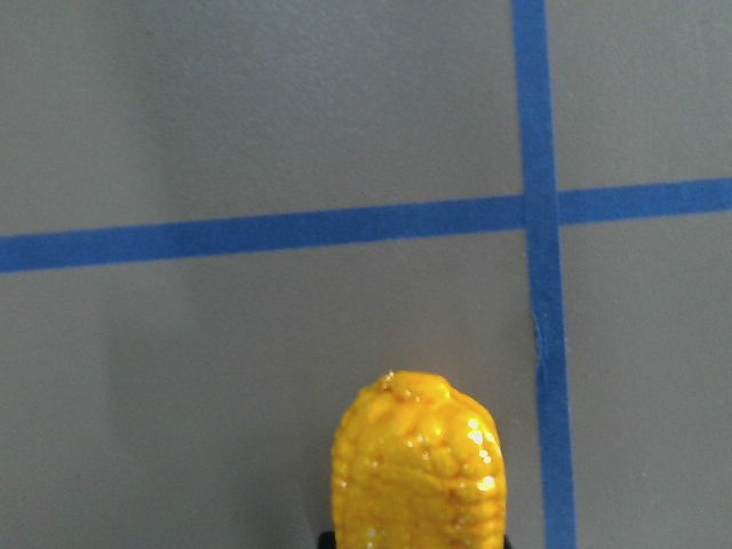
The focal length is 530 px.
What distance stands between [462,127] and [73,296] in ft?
0.44

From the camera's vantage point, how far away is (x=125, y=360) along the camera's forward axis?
0.549ft

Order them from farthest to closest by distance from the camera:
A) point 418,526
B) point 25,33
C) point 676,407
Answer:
point 676,407 → point 25,33 → point 418,526

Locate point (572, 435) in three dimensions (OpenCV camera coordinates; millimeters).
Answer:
(69, 55, 177)

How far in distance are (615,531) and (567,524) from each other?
18 mm

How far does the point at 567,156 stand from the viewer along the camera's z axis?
0.17 meters

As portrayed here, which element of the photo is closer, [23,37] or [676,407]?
[23,37]

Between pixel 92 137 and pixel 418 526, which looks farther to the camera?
pixel 92 137

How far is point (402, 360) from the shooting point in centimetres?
17.2

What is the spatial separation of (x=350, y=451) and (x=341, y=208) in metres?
0.07

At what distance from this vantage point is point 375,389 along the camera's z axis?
145 millimetres

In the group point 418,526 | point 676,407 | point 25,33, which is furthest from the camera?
point 676,407

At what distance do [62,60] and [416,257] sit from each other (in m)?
0.12

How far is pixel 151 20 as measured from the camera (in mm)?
162

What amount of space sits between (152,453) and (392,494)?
8.5 cm

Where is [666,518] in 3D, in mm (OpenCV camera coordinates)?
(105, 86, 183)

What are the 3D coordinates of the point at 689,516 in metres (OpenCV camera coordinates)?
(0.113, 0.086, 0.184)

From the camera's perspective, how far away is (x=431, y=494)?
0.13 meters

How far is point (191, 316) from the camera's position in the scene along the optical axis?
0.17 m

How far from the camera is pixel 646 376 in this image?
0.585ft

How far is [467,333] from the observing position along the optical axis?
173 mm

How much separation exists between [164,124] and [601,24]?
0.470ft

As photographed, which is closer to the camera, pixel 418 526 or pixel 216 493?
pixel 418 526
